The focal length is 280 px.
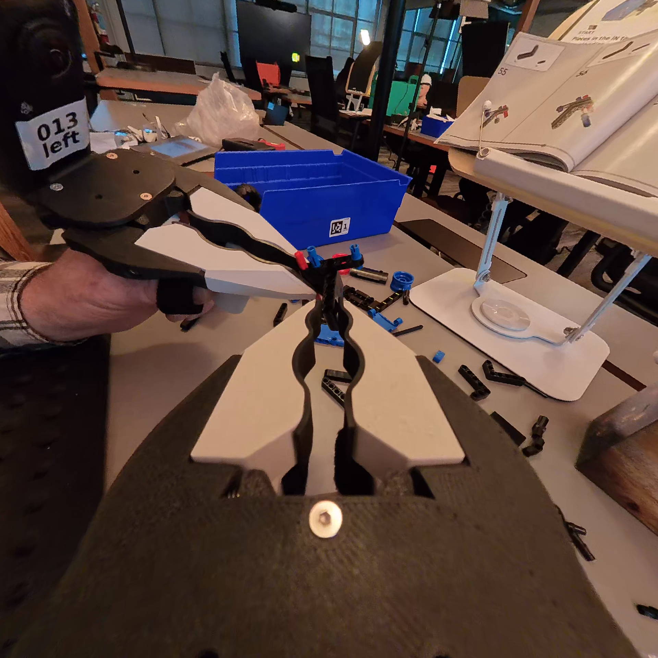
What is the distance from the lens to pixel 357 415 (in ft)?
0.241

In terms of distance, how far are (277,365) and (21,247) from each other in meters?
0.765

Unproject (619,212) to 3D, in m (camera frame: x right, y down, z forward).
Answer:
(0.226, -0.090, 0.214)

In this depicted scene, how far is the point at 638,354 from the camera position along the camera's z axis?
0.355 meters

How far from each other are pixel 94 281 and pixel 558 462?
0.381m

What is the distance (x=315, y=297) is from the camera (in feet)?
0.564

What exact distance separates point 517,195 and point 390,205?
9.79 inches

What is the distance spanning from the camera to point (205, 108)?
0.706 meters

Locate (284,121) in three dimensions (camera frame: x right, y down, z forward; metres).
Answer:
(-0.195, -0.904, 1.203)

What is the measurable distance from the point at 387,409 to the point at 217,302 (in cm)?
16.0

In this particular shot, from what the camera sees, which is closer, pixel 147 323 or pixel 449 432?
pixel 449 432

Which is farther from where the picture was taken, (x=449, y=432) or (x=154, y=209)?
(x=154, y=209)

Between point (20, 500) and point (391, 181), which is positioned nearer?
point (20, 500)

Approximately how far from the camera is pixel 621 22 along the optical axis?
0.906ft

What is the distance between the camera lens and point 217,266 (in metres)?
0.154

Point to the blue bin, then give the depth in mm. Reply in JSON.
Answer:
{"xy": [309, 192], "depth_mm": 393}

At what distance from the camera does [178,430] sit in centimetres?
6.9

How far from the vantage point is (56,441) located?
0.626ft
